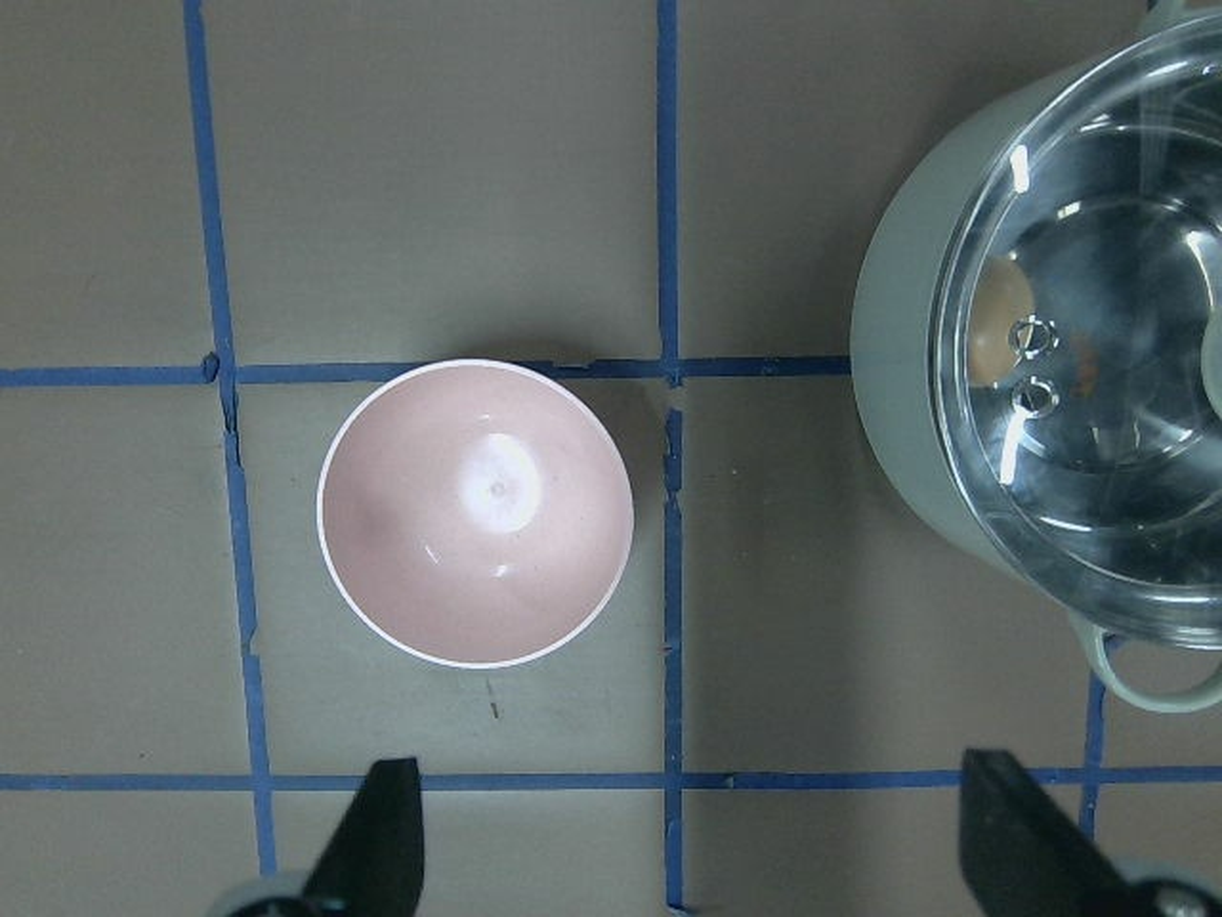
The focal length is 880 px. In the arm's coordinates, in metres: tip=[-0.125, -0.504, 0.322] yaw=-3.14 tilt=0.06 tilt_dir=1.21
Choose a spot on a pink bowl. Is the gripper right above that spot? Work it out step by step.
Pink bowl: at (478, 497)
Where the gripper would land: (651, 474)
Offset right in the picture ≈ -0.092 m
Offset up in the picture ≈ -0.011 m
Picture right, in the arm's axes = (cos(yaw), sin(yaw)) = (cos(-3.14), sin(-3.14)) = (-1.000, -0.002)
Picture up, in the arm's axes = (-sin(yaw), cos(yaw)) = (0.002, -1.000)
Move = offset right × picture right + offset up × picture up = -0.092 × (-1.000, -0.002) + (-0.011) × (0.002, -1.000) = (0.092, 0.011) m
New position = tip + move = (-0.125, -0.504) + (0.092, 0.011) = (-0.033, -0.493) m
Distance to move = √(0.092² + 0.011²) = 0.093 m
Lined up (within 0.02 m)? 0.093 ≥ 0.02, so no
